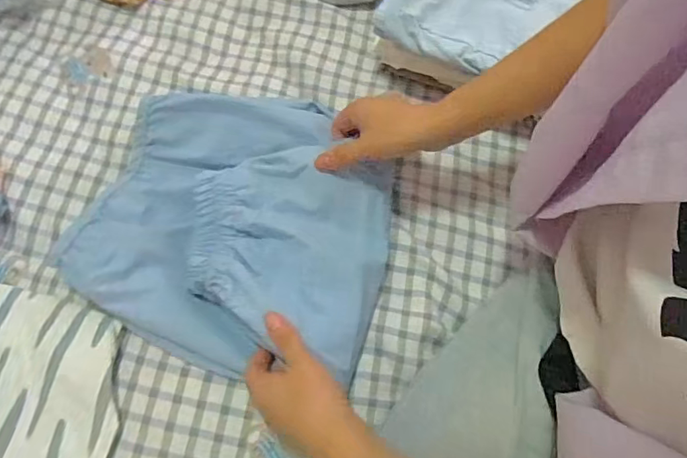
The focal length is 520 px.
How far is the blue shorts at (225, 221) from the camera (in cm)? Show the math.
Edges: (59, 241), (390, 239)
Real span ≈ 27.8 cm
Span in pixels = sqrt((390 - 59)^2 + (241 - 239)^2) = 331 px
Distance = focal length * real span / span in pixels = 520 * 27.8 / 331 = 43.7 cm
